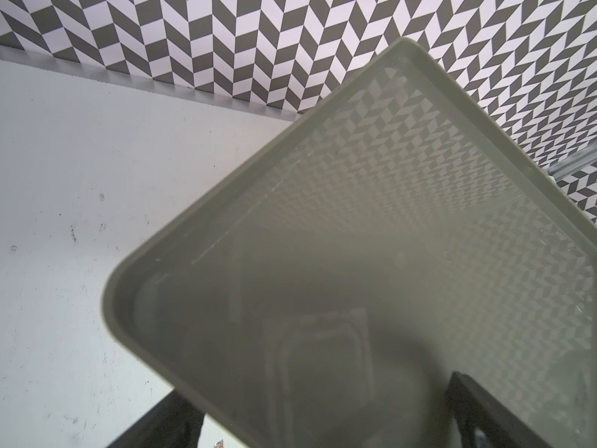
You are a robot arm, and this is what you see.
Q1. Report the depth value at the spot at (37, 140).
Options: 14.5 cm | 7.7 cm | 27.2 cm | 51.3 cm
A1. 27.2 cm

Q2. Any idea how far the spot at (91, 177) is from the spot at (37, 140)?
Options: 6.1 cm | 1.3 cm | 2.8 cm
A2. 6.1 cm

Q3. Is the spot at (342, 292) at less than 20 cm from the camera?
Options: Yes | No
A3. Yes

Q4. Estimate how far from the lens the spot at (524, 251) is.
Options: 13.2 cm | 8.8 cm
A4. 13.2 cm

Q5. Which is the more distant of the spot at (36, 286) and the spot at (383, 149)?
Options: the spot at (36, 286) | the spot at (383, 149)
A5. the spot at (36, 286)

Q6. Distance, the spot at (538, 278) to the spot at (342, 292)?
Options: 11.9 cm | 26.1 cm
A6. 11.9 cm

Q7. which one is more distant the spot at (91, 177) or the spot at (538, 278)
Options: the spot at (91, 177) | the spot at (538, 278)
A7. the spot at (91, 177)

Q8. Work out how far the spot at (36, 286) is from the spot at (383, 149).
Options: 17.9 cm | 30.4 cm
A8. 30.4 cm

